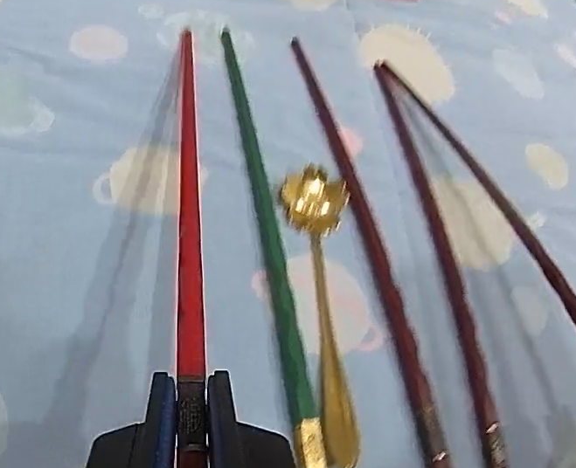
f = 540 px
| the spot at pixel (523, 383) depth from viewpoint | 8.3 inches |
| the spot at pixel (558, 136) z distance from camera | 12.7 inches |
| depth reading for the spot at pixel (450, 435) | 7.4 inches |
| the spot at pixel (71, 450) distance from viewpoint | 5.7 inches |
| distance from camera to the spot at pixel (379, 141) | 10.2 inches |
| measured distance the spot at pixel (450, 435) to the spot at pixel (71, 450) | 5.3 inches |
| farther of the spot at pixel (243, 447) and the spot at pixel (421, 411) | the spot at pixel (421, 411) |
